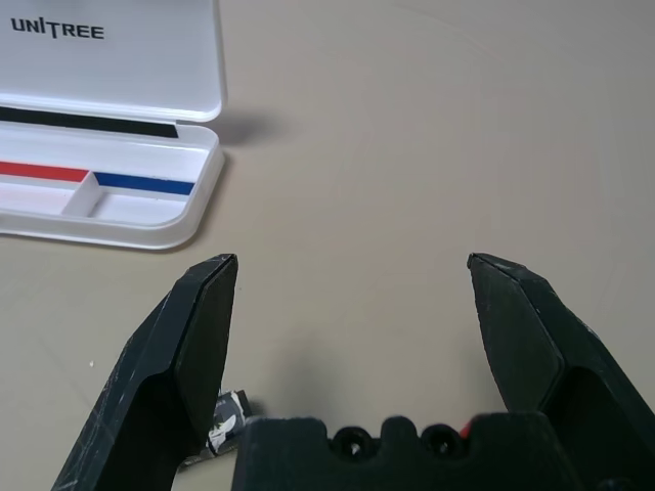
From the camera, point (226, 158) is more distant than point (135, 421) by 18.4cm.
The depth of point (526, 264) is 20.5cm.
From the lens, point (251, 154) is about 25.4cm away.
Point (45, 296) lies at roughly 18.4cm from the camera.
From the camera's viewpoint, the farther of point (258, 23) and point (236, 361) is point (258, 23).
The actual distance between point (135, 421) and point (236, 361) is close to 10.3cm.
